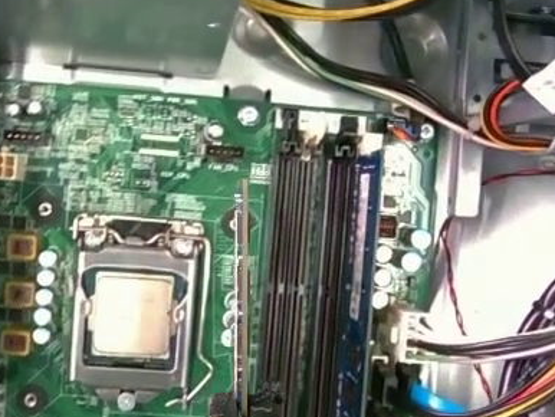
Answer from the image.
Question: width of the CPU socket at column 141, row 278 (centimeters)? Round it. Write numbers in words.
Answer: Five centimetres

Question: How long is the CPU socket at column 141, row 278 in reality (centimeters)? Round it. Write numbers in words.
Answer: Seven centimetres

